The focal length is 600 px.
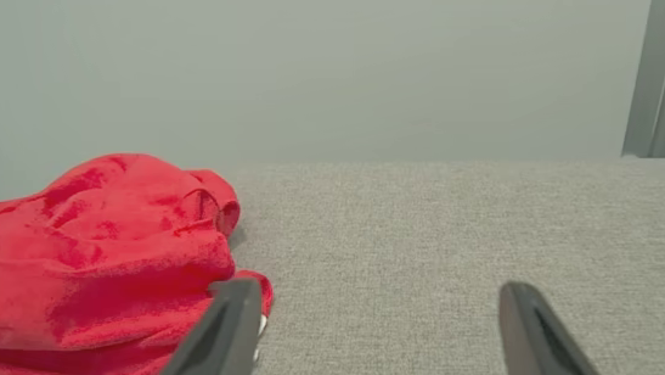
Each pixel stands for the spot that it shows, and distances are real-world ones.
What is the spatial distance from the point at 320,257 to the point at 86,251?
11.7 cm

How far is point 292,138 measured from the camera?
75.8 centimetres

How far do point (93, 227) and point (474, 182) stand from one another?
23.5 cm

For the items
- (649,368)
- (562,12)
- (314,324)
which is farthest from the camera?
(562,12)

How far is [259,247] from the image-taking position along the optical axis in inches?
13.15

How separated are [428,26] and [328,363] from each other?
51.2cm

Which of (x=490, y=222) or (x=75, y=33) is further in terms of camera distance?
(x=75, y=33)

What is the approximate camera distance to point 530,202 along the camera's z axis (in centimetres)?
35.8

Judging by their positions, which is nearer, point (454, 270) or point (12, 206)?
point (454, 270)

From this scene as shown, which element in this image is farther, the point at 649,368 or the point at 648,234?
the point at 648,234

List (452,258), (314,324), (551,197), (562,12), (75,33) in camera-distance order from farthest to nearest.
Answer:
(75,33)
(562,12)
(551,197)
(452,258)
(314,324)

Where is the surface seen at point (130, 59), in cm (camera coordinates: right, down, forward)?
(-24.0, -15.1, 74.0)

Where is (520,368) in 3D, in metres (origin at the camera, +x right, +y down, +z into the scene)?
(0.029, 0.028, 0.088)

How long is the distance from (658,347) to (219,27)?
23.46 inches

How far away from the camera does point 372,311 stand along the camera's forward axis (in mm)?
272

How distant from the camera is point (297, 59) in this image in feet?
2.339

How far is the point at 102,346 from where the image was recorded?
0.798 feet

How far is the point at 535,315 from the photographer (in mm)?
93

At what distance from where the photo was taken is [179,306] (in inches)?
10.30

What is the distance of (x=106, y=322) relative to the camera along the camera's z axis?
24.4cm

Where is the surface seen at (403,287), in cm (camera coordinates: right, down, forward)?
(3.5, 4.9, 28.6)

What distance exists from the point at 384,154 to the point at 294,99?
128 millimetres

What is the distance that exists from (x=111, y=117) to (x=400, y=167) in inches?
19.04
